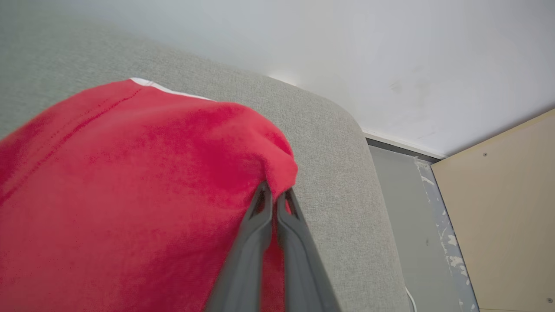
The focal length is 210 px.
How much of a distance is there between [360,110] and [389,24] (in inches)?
11.18

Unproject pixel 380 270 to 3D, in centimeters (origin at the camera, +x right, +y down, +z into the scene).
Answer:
(11.2, 12.3, 22.7)

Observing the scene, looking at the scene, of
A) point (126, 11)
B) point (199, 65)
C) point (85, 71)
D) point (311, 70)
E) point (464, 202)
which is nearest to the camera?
point (85, 71)

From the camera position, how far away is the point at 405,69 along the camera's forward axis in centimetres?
53.7

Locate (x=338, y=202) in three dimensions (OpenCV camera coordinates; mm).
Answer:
(72, 53, 247)

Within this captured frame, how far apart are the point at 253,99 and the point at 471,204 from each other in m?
0.879

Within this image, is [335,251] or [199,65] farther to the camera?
[199,65]

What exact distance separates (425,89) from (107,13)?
0.796 metres

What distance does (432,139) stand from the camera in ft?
2.770

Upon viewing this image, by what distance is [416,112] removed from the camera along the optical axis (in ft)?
2.257

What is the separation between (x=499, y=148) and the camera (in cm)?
70.4

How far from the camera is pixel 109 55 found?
0.648ft

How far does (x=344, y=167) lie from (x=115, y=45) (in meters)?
0.296

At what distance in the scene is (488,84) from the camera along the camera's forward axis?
568mm

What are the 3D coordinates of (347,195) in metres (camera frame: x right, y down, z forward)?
(0.086, 0.047, 0.260)

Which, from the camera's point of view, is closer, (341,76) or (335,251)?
(335,251)

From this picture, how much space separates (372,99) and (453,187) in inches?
20.20

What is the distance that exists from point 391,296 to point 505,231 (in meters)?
0.689

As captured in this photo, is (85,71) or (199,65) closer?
(85,71)

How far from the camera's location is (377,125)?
0.754 metres

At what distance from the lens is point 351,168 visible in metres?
0.293

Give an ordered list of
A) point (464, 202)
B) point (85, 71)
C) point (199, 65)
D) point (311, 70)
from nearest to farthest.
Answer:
point (85, 71)
point (199, 65)
point (311, 70)
point (464, 202)

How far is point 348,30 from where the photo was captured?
1.472 feet
